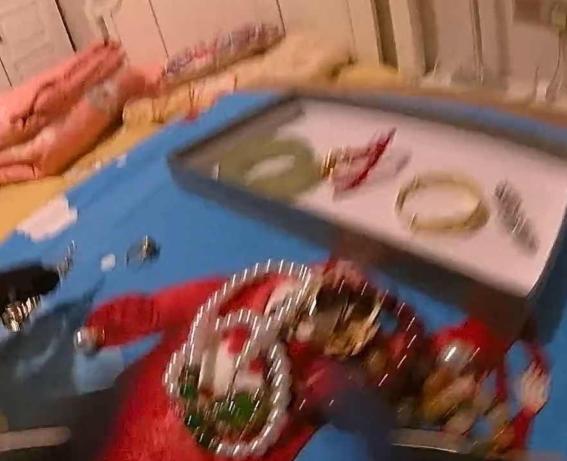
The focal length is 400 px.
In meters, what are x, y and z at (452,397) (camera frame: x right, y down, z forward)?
(0.071, 0.065, 0.141)

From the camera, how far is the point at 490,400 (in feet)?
0.464

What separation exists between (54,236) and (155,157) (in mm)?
139

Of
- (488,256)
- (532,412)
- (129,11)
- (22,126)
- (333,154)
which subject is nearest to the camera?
(532,412)

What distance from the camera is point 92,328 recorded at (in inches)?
8.56

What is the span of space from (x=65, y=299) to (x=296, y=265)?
16.3cm

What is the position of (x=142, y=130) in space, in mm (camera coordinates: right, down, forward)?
(-393, -292, 1056)

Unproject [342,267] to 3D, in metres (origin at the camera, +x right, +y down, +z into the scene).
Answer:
(0.033, 0.021, 0.222)

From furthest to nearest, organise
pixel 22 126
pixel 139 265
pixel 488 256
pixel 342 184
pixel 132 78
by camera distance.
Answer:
pixel 132 78
pixel 22 126
pixel 342 184
pixel 139 265
pixel 488 256

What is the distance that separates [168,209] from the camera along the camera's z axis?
0.314m

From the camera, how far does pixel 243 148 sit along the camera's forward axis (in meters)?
0.335

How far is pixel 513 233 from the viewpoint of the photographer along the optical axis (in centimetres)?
21.6

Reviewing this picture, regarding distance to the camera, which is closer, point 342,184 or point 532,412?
point 532,412

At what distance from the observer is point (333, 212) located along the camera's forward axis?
26.6 cm

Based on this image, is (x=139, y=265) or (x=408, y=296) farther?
(x=139, y=265)

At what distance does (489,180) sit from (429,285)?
13.0 centimetres

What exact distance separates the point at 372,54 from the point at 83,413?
3.777ft

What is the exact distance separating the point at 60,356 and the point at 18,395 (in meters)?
0.037

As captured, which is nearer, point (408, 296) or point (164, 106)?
point (408, 296)

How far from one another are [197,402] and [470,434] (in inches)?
4.67

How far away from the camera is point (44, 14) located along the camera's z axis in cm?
174.3

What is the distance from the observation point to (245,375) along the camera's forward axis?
0.572 feet

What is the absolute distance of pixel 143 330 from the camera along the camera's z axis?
0.211 meters
